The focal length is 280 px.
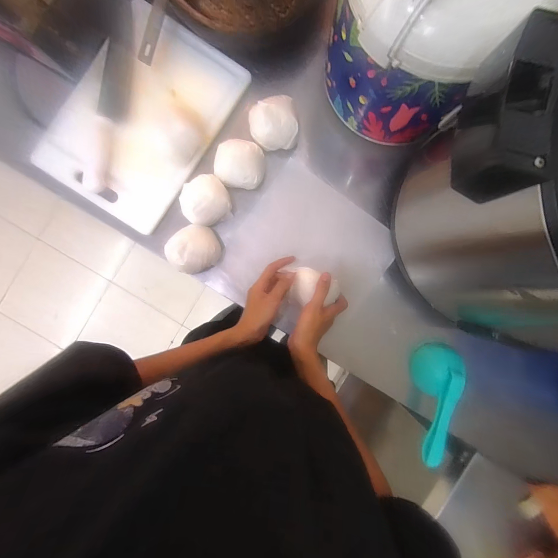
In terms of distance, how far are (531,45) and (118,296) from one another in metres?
1.405

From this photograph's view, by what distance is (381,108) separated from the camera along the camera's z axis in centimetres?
40.3

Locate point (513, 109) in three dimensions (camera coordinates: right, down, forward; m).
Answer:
(0.178, -0.129, 0.210)

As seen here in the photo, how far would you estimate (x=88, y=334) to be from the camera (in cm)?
120.1

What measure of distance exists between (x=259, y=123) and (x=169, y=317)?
1039 millimetres

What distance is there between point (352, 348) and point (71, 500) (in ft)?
1.499

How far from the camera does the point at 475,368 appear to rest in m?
0.568

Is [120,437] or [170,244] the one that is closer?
[120,437]

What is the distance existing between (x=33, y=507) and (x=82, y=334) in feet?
4.377

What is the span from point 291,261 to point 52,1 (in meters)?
0.499

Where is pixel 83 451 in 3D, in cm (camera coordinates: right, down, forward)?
(-12.2, 10.7, 17.2)

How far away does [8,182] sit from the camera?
1233mm

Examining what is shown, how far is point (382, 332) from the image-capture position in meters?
0.528

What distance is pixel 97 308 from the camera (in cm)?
126.1

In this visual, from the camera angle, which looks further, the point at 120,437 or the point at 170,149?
the point at 170,149

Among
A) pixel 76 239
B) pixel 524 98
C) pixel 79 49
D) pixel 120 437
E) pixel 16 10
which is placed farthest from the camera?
pixel 76 239

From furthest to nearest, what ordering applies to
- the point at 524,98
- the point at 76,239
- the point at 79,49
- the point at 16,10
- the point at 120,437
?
the point at 76,239
the point at 79,49
the point at 16,10
the point at 524,98
the point at 120,437

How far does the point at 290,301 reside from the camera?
1.537ft

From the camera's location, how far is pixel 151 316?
4.128ft

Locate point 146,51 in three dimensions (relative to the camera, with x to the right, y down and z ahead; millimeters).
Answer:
(-210, -362, 440)

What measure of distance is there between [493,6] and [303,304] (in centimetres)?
40.4

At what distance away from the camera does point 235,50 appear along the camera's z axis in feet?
1.562
